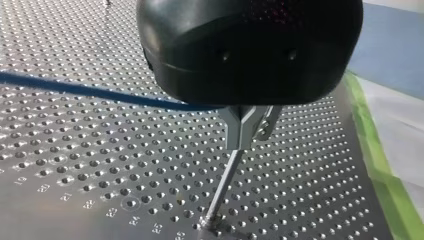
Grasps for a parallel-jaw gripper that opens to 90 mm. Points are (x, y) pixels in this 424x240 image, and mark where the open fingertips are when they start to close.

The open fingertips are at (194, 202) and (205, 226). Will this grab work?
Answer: No

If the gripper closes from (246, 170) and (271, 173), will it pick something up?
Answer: No

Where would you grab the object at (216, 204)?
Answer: [[222, 170], [235, 196]]

